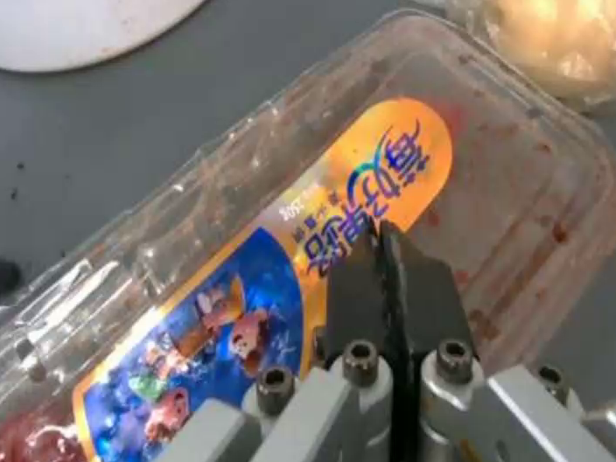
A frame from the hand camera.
Question: Between the spot at pixel x=156, y=26 and the spot at pixel x=164, y=10, what's the distance (cm)?
Answer: The real-world distance between the spot at pixel x=156, y=26 and the spot at pixel x=164, y=10 is approximately 0.8 centimeters.

Question: Which one is closer up, the spot at pixel x=477, y=44 or the spot at pixel x=516, y=227?
Answer: Looking at the spot at pixel x=477, y=44 and the spot at pixel x=516, y=227, the camera sits closer to the spot at pixel x=516, y=227.

Question: Need the farther of the spot at pixel x=539, y=243 and the spot at pixel x=164, y=10 from the camera.
Answer: Out of the spot at pixel x=539, y=243 and the spot at pixel x=164, y=10, the one further from the camera is the spot at pixel x=164, y=10.

